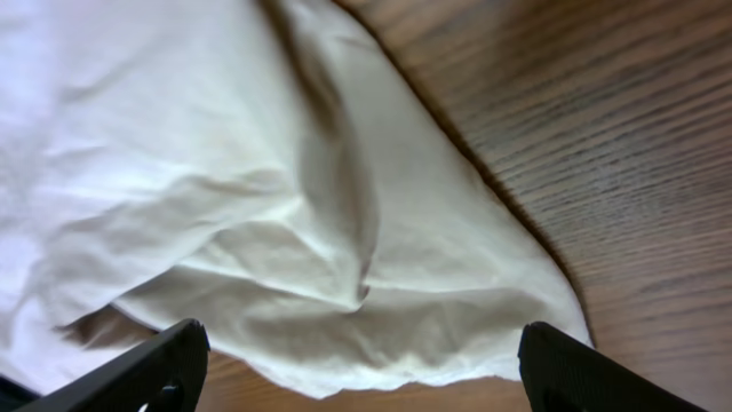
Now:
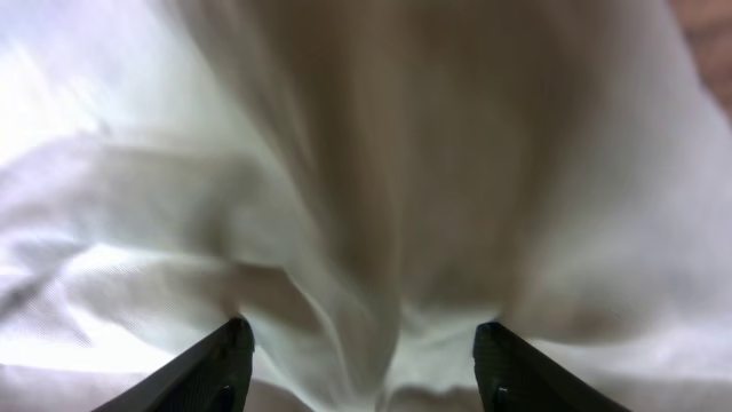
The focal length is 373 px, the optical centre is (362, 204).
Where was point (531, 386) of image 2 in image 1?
on the gripper
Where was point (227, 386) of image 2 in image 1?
on the gripper
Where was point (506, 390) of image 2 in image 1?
on the gripper
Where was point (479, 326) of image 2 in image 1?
on the gripper
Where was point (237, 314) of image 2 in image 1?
on the gripper
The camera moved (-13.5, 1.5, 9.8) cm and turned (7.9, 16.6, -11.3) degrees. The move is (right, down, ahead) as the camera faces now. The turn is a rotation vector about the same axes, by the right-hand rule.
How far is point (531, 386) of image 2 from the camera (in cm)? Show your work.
In image 1: it moves with the camera, so can't triangulate
Estimated depth ≈ 6.6 cm
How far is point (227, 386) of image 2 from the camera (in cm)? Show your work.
In image 1: it moves with the camera, so can't triangulate
Estimated depth ≈ 8.1 cm
